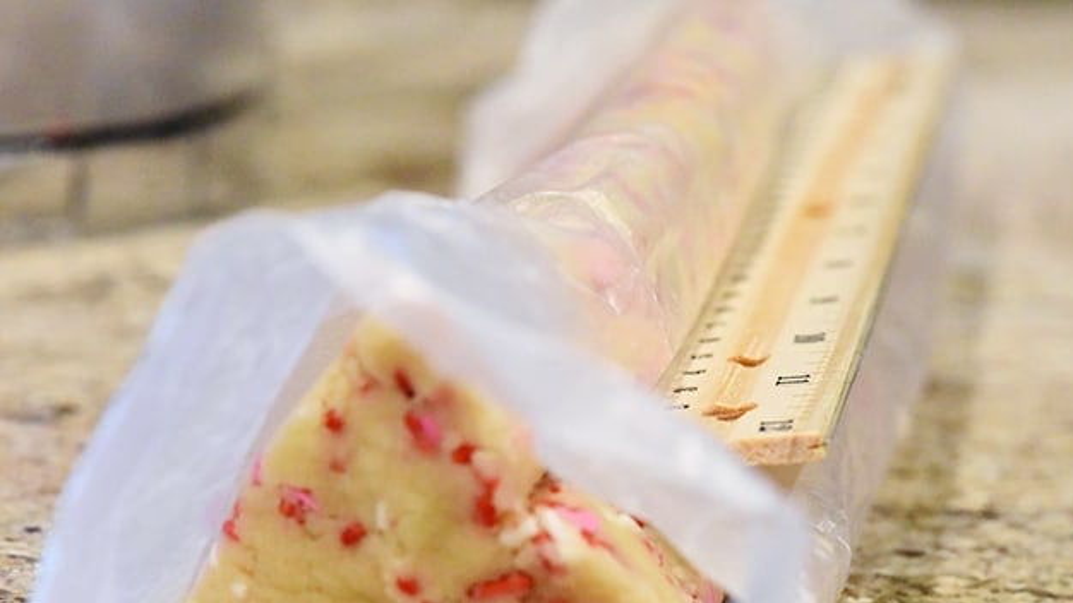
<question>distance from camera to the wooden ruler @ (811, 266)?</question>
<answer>Approx. 24.4 in.</answer>
